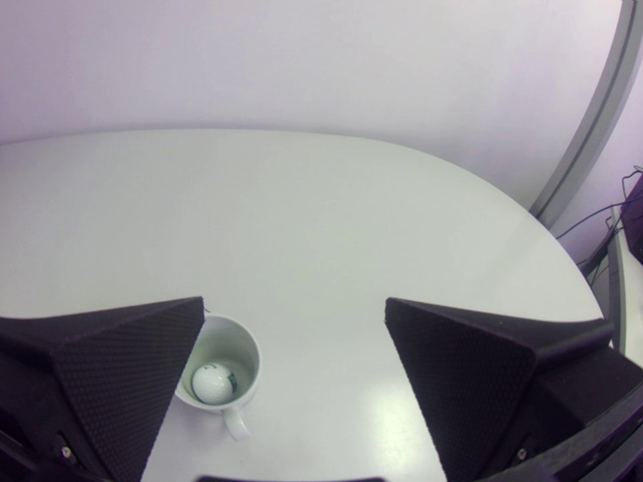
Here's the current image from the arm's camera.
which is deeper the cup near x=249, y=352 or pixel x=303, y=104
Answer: pixel x=303, y=104
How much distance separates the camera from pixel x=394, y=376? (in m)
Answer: about 0.324 m
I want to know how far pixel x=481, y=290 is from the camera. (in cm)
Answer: about 42.1 cm
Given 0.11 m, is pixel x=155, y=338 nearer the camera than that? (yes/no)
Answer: yes
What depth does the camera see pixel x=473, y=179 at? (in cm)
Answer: about 62.1 cm
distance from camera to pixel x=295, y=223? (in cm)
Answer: about 45.7 cm
